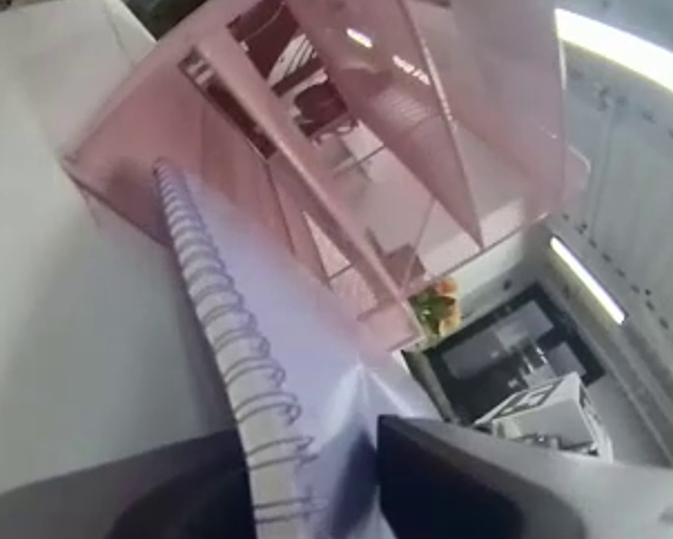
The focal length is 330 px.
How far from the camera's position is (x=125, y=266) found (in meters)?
0.14

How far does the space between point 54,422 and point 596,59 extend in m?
3.10

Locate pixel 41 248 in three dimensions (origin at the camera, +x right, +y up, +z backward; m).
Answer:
(-0.111, 0.007, -0.102)

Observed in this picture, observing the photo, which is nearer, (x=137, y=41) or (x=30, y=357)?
(x=30, y=357)

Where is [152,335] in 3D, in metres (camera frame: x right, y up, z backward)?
(-0.081, -0.030, -0.136)

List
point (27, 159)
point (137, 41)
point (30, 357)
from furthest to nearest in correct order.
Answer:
1. point (137, 41)
2. point (27, 159)
3. point (30, 357)

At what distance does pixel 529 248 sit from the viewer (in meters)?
4.19

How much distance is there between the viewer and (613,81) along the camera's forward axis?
183.6cm

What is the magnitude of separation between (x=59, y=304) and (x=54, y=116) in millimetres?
105

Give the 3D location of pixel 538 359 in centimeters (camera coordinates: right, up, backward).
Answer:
(309.2, -139.9, -466.8)

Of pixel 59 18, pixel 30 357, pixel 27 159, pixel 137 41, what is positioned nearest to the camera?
pixel 30 357

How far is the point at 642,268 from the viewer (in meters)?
2.70

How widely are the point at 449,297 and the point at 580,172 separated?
26.5 centimetres

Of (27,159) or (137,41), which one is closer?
(27,159)

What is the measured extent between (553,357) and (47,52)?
581.0cm

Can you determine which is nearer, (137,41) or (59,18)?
(59,18)

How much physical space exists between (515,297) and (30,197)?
19.070 ft

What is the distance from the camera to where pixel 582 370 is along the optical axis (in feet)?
14.05

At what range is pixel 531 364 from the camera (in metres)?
4.70

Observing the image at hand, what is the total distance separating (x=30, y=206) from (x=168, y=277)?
7.6 centimetres

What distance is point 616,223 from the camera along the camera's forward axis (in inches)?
109.39

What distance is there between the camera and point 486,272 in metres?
4.38

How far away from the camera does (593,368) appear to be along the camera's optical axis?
4.21 metres
